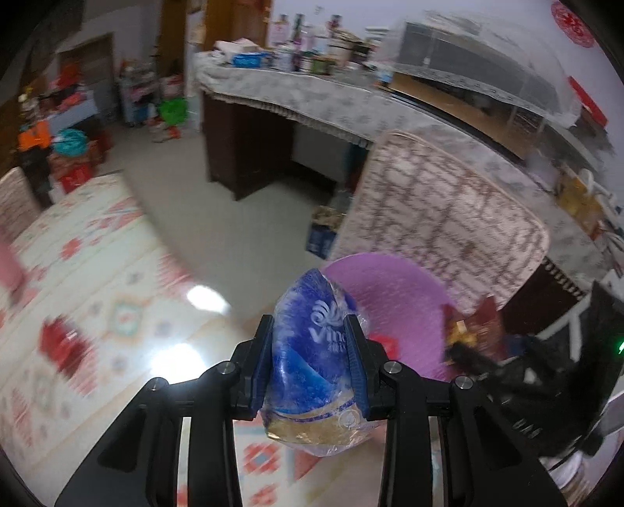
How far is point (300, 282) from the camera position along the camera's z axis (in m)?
0.119

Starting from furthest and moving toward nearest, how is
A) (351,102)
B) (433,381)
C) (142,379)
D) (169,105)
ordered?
1. (169,105)
2. (351,102)
3. (142,379)
4. (433,381)

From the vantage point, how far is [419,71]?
0.498 metres

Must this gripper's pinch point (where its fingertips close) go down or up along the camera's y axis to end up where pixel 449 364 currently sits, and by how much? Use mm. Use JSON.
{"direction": "down", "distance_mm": 47}

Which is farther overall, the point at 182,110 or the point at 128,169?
the point at 182,110

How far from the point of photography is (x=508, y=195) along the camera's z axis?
0.311 m

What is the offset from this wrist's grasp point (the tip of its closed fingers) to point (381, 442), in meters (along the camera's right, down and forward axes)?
(0.069, 0.143, 0.045)

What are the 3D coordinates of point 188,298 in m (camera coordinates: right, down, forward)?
(-0.141, 0.045, 0.247)

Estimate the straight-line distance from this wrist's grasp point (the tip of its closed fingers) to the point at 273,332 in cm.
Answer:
3.3

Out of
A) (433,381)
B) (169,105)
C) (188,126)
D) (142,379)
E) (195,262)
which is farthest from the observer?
(188,126)

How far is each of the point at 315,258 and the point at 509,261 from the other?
1043 millimetres

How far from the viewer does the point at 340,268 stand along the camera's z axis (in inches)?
11.73

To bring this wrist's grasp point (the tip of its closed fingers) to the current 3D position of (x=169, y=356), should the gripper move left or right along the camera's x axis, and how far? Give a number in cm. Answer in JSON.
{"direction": "left", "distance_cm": 14.5}

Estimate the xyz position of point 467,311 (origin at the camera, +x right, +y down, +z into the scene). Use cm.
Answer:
(34.0, 11.3, 43.4)

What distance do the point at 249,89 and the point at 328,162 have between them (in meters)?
0.781

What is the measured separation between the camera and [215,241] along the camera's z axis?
1.317 metres

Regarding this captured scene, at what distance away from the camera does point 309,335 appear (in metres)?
0.097

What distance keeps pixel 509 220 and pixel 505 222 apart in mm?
11

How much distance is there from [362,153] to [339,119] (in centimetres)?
36.6

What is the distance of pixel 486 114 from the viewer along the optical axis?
469 millimetres

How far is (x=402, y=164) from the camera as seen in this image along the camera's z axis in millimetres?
406

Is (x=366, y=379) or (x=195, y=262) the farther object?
(x=195, y=262)

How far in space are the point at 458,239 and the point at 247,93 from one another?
108.6 cm

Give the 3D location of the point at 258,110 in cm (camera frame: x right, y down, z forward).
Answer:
(-30.0, -85.2, 117.1)

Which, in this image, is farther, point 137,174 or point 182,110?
point 182,110

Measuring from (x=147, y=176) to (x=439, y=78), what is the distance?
7.164ft

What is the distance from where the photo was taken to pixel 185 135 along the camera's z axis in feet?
7.414
